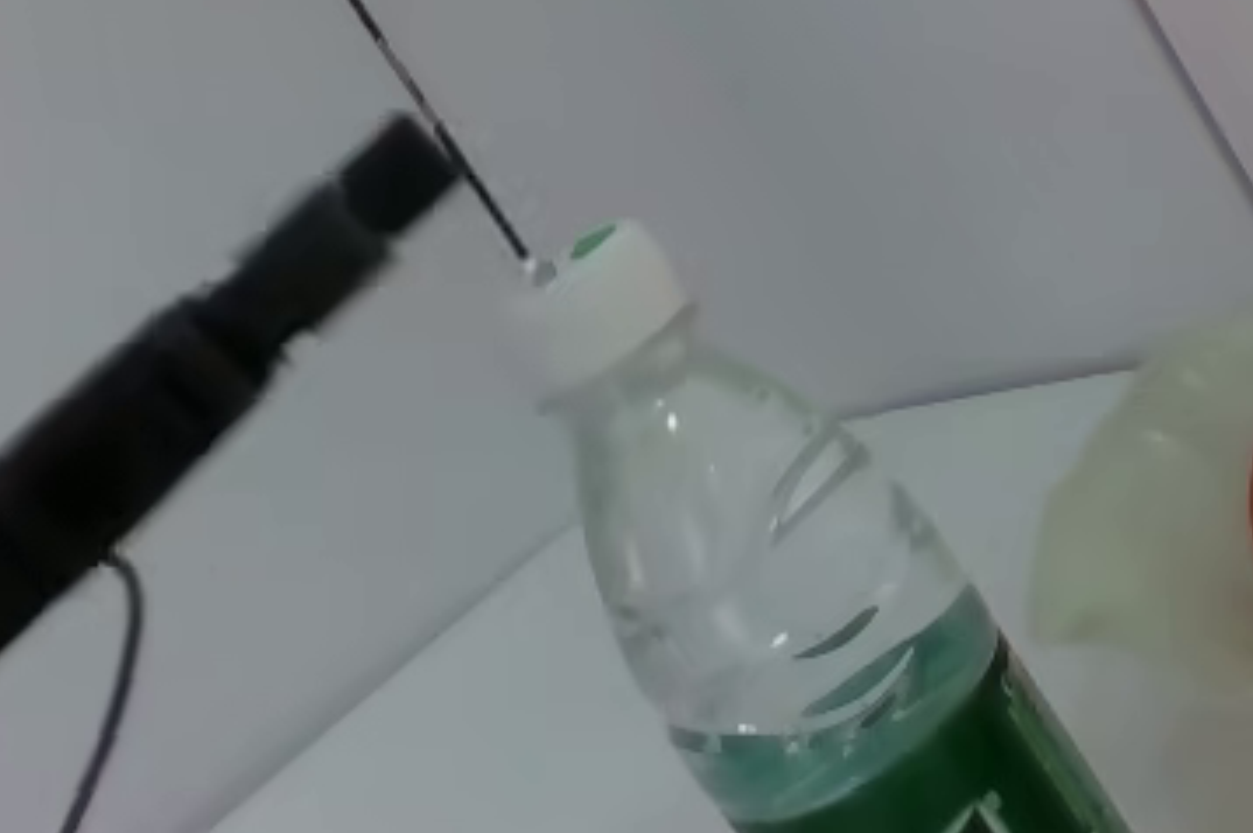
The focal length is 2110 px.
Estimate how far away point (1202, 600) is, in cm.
47.3
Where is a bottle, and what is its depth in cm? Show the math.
Position in the image: (848, 705)
Edges: (703, 788), (983, 602)
Size in pixels = sqrt((983 - 703)**2 + (788 - 602)**2) = 336 px
Physical size ~ 5.8 cm
Depth = focal length * physical size / size in pixels = 2110 * 5.8 / 336 = 36.4 cm
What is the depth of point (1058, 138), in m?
0.673
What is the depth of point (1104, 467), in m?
0.493
